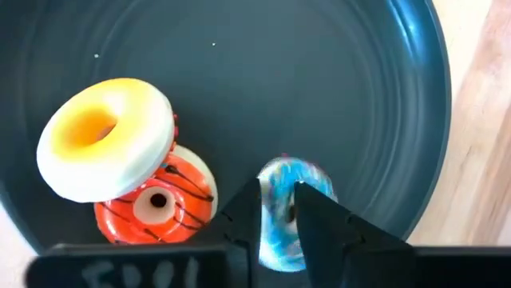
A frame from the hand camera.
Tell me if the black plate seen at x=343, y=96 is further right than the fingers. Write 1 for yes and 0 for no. 1
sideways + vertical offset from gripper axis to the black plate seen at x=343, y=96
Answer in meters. right by 0.046, up by 0.029
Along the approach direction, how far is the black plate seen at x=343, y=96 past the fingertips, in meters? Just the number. 0.073
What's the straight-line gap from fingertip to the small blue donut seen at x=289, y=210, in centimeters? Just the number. 0.8
